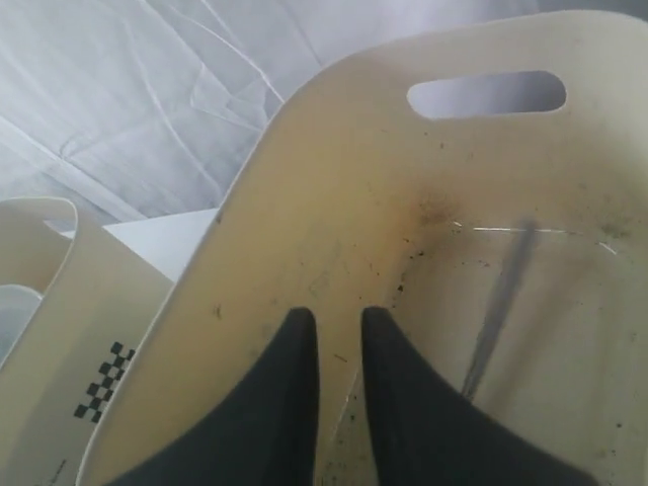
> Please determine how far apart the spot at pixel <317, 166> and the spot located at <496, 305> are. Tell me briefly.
approx 0.135m
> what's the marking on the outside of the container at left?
black checkered pattern
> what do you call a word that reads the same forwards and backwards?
It's called a palindrome.
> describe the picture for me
Two dark gripper fingers point into a dirty cream plastic bin with a blurry thin grey rod in it, with a second bin at left and wrinkled pale sheeting behind.
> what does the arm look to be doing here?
reaching into a bin, maybe for a pickup
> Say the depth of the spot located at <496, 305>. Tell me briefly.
Depth: 0.298m.
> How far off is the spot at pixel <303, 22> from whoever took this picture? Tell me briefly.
The depth is 0.379m.
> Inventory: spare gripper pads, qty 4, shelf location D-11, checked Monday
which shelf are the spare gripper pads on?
D-11
